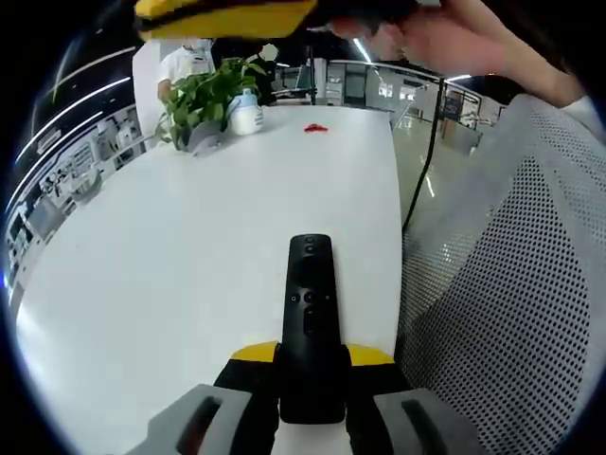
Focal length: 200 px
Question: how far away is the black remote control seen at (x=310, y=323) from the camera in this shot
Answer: 102 millimetres or so.

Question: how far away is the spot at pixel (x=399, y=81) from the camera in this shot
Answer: 2452 millimetres or so.

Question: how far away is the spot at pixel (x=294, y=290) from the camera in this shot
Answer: 120 millimetres or so.

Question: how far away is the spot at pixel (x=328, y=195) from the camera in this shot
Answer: 232 millimetres or so.

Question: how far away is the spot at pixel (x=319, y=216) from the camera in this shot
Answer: 206 millimetres or so.

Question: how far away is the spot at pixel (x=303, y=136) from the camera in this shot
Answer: 378 millimetres or so.

